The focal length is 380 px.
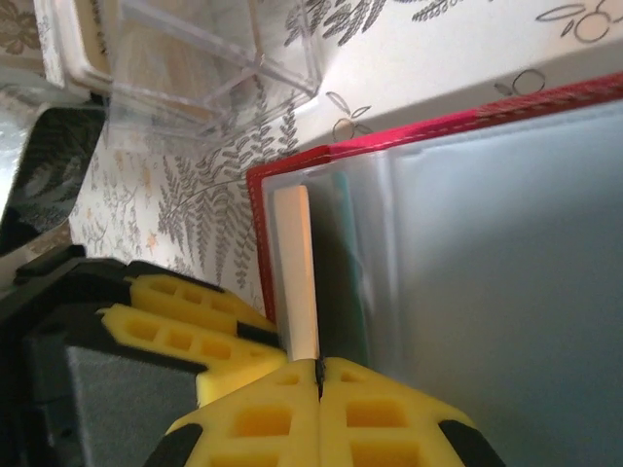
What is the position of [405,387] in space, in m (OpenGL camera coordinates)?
(0.018, -0.030, -0.074)

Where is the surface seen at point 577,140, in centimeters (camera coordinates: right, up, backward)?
(4.9, 1.7, -7.0)

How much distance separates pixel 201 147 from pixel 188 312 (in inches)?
3.42

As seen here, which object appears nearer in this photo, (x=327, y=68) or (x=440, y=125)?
(x=440, y=125)

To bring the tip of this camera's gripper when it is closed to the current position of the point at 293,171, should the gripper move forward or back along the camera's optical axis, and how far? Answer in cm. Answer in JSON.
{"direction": "forward", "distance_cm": 3.2}

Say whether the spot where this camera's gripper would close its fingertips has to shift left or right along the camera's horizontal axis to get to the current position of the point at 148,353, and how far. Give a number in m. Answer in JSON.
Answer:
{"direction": "left", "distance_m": 0.047}

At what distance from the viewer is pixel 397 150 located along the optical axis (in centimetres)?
9.6

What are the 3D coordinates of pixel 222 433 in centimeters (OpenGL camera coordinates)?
(-1.5, -3.2, -6.1)

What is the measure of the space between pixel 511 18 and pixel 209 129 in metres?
0.134

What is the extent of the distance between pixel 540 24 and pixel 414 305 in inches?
2.66

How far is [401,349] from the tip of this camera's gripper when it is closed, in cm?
2.6

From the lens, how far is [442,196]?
0.295 ft

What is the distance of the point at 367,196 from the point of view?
4.14 inches

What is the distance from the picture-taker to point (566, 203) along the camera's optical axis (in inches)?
2.88

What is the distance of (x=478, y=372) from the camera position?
0.090 metres

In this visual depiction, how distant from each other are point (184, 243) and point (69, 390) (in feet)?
0.401

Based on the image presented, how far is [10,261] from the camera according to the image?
0.131 meters

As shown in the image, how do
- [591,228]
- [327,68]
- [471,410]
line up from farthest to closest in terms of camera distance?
[327,68], [471,410], [591,228]

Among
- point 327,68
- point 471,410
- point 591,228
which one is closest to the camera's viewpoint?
point 591,228

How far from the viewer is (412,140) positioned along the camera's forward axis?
0.305ft

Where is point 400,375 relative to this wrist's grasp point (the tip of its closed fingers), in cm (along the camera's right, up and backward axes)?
(2.3, -0.4, -1.3)

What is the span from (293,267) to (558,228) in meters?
0.062

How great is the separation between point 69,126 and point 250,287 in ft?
0.307

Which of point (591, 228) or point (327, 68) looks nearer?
point (591, 228)

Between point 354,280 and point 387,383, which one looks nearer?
point 387,383

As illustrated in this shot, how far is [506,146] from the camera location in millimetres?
79

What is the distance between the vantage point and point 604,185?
0.224 feet
